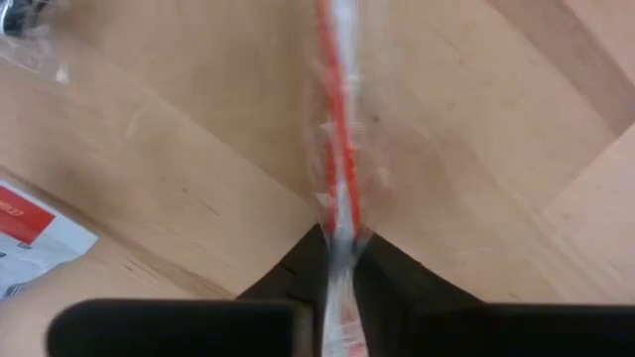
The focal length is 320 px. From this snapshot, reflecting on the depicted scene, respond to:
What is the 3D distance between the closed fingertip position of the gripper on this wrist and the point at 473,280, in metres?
0.048

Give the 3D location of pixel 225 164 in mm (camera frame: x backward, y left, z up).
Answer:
(-94, 26, 5)

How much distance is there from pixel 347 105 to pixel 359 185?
2.5 centimetres

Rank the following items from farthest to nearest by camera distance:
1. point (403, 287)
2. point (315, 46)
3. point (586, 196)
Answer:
1. point (586, 196)
2. point (315, 46)
3. point (403, 287)

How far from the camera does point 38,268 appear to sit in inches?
3.66

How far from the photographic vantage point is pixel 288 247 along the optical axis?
0.104 meters

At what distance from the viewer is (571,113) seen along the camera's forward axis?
97 mm

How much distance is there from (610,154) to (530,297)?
5.6 centimetres

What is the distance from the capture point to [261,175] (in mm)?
96

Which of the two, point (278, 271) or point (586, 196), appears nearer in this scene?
point (278, 271)

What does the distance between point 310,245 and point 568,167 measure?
86mm

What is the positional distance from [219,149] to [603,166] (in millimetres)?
121

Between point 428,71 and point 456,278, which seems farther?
point 456,278

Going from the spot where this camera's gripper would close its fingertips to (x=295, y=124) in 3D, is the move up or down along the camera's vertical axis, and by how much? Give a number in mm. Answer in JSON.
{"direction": "up", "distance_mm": 34}

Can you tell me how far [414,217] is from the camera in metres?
0.104

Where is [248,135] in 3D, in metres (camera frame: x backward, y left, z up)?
(-0.092, 0.019, 0.013)

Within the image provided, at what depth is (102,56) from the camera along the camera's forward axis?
0.271 ft

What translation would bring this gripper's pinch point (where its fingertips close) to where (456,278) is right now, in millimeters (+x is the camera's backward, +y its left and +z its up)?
(-3, -39, -16)

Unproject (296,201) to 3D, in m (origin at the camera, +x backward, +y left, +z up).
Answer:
(-0.099, 0.006, -0.007)

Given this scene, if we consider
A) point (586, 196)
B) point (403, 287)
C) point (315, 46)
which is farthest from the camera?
point (586, 196)

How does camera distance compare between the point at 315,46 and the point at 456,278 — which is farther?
the point at 456,278

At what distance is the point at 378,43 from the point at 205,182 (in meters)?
0.063

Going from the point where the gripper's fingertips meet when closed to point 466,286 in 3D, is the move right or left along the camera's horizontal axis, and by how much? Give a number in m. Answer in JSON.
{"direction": "right", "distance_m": 0.043}

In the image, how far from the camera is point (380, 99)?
91 millimetres

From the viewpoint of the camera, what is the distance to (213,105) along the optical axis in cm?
8.9

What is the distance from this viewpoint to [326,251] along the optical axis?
0.272ft
